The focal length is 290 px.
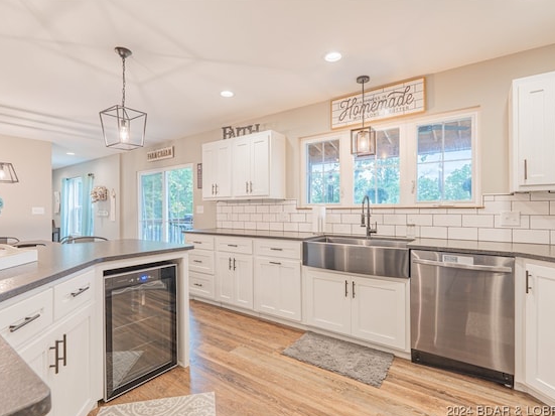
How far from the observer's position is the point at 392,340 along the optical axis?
7.91ft

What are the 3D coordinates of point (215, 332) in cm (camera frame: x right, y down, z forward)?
(-63, 125, 286)

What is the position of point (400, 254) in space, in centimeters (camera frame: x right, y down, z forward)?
(98, 37, 235)

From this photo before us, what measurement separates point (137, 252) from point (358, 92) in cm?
271

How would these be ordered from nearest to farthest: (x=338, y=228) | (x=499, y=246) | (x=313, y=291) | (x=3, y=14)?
(x=3, y=14), (x=499, y=246), (x=313, y=291), (x=338, y=228)

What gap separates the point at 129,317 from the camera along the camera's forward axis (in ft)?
6.16

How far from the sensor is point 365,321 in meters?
2.54

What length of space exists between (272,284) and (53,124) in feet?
13.1

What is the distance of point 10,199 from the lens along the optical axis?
4.71 meters

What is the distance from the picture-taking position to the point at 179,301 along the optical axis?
221 centimetres

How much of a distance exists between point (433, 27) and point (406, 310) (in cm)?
215

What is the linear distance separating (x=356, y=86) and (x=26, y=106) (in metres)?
3.90

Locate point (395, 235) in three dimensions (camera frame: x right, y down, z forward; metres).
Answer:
(1.20, 0.28, 2.99)

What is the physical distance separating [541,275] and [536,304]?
189mm

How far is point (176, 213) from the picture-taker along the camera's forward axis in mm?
5239

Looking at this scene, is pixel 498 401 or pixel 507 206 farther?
pixel 507 206

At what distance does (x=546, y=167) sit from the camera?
2112mm

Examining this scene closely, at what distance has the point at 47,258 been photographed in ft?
5.73

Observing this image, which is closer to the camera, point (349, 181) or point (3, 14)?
point (3, 14)

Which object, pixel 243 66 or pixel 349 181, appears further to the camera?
pixel 349 181

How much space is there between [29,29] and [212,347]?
2828 mm

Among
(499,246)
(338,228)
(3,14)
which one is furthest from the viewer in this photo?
(338,228)

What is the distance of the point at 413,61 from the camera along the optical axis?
2.59 metres
